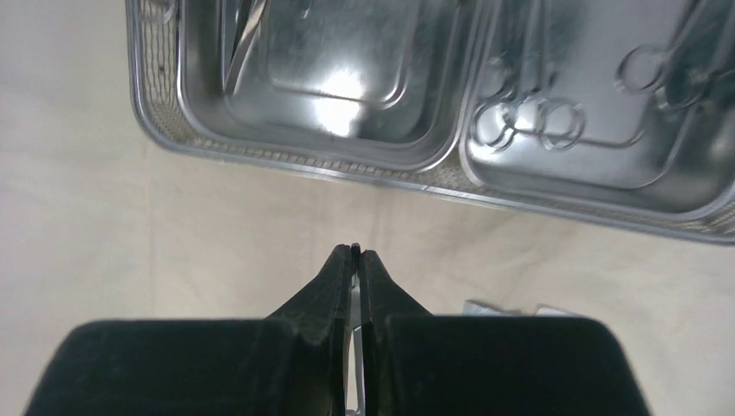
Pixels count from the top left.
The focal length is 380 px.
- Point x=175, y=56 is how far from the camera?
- ~19.6 centimeters
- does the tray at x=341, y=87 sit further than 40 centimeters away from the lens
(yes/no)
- no
